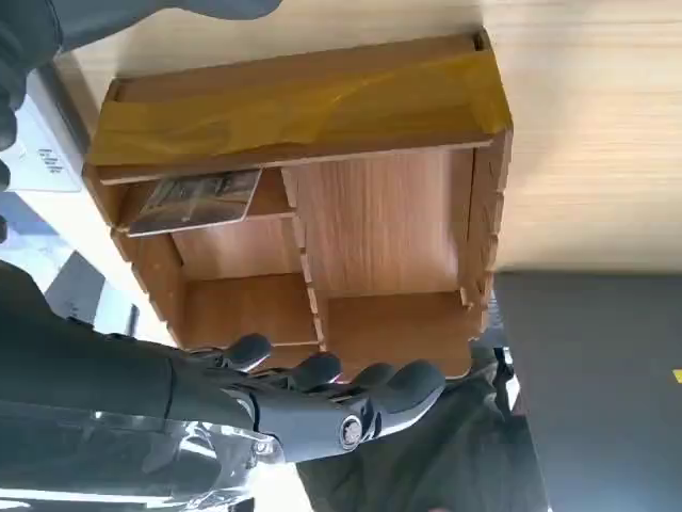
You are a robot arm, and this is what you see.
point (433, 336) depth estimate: 12.4 inches
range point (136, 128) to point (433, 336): 8.8 inches
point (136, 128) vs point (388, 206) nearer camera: Point (136, 128)
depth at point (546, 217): 15.7 inches
